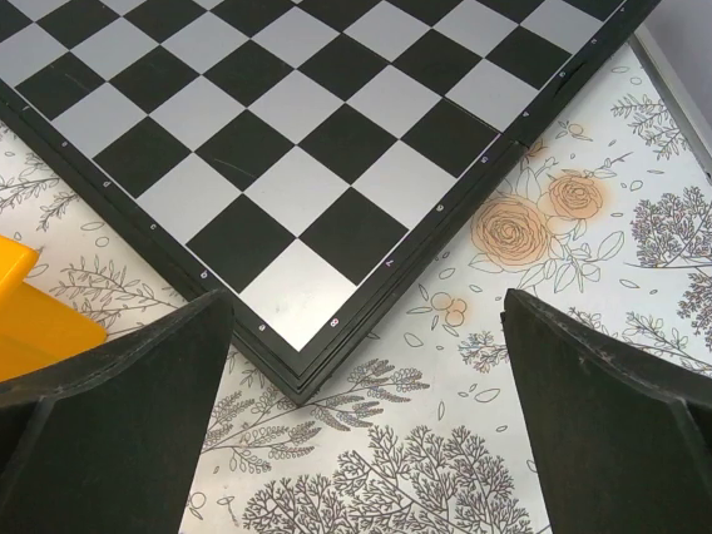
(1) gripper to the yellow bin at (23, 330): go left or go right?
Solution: left
